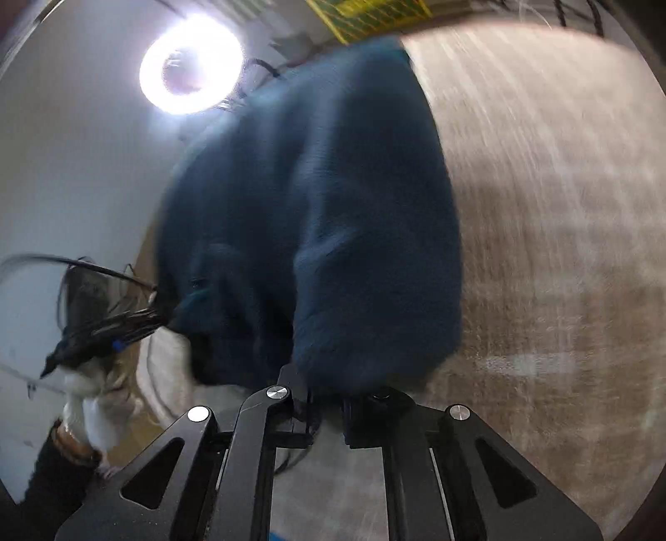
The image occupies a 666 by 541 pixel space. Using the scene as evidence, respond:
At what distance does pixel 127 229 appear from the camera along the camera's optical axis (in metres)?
1.897

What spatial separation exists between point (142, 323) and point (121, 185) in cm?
263.1

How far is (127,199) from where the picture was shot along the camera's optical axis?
6.078 feet

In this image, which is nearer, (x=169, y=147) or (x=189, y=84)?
(x=189, y=84)

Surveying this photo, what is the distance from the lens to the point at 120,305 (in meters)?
1.793

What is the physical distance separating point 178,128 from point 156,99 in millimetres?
1506

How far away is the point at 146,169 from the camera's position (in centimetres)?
193.9

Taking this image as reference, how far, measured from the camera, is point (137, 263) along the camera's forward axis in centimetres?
196.2

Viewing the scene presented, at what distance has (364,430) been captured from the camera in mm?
74

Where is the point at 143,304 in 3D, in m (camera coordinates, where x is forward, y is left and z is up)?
(1.410, 1.276, -0.201)

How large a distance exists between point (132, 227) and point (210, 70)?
2.237 m

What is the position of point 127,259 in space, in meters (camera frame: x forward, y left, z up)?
(1.923, 1.970, 0.153)

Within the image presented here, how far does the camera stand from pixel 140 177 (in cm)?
192.5

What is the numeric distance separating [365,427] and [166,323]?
0.192 meters

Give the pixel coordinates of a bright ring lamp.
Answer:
(192, 62)

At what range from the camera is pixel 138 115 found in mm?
1324
